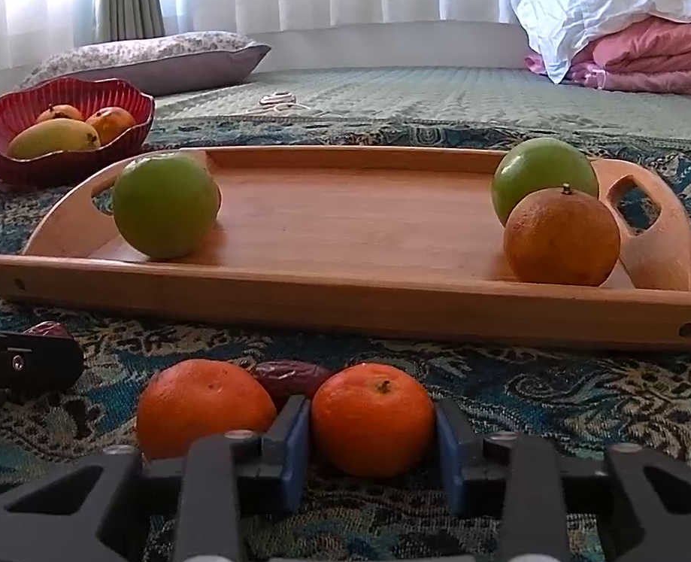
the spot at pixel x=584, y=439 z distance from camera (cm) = 16.4
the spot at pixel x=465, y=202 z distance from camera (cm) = 36.1
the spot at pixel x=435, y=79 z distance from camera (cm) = 133.0
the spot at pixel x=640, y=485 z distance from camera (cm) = 7.2
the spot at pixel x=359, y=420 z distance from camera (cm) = 13.2
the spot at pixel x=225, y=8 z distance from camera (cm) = 171.2
